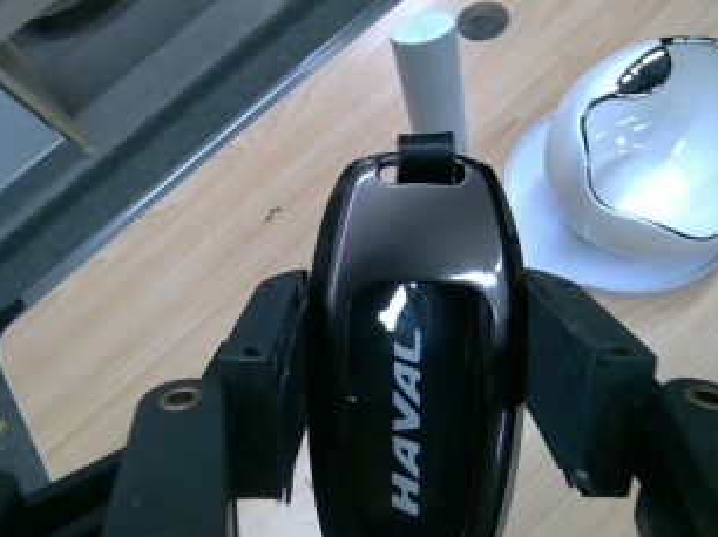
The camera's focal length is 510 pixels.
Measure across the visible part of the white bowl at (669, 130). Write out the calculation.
Actual size ≈ 12.8 cm
Edge pixels: (667, 38), (667, 254)
Apparent size = 254 - 38 = 216 px
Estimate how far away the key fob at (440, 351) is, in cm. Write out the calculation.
Actual size ≈ 4.0 cm
Edge pixels: (308, 351), (524, 351)
Apparent size = 524 - 308 = 216 px
Depth = focal length * actual size / apparent size = 510 * 4.0 / 216 = 9.4 cm
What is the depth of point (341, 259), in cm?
9.5
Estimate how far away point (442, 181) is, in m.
0.104
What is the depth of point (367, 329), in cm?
9.3
